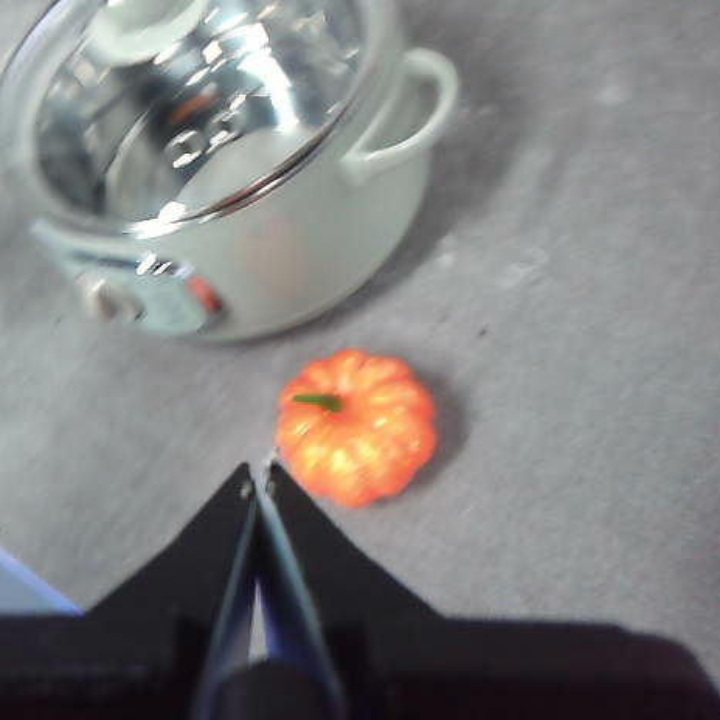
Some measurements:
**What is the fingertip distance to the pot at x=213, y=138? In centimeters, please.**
approx 43.2 centimeters

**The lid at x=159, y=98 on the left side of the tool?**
yes

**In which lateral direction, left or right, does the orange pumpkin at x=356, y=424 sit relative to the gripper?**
I'd say right.

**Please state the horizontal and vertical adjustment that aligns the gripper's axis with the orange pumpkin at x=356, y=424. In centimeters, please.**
Go 5.0 centimeters right and 9.2 centimeters down.

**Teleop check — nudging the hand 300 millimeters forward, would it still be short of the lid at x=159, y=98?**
yes

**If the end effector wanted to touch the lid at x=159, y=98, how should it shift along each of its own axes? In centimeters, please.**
Move 7.1 centimeters left, 5.6 centimeters up and 42.2 centimeters forward.

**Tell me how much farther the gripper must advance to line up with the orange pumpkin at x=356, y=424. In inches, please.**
Approximately 7.8 inches.

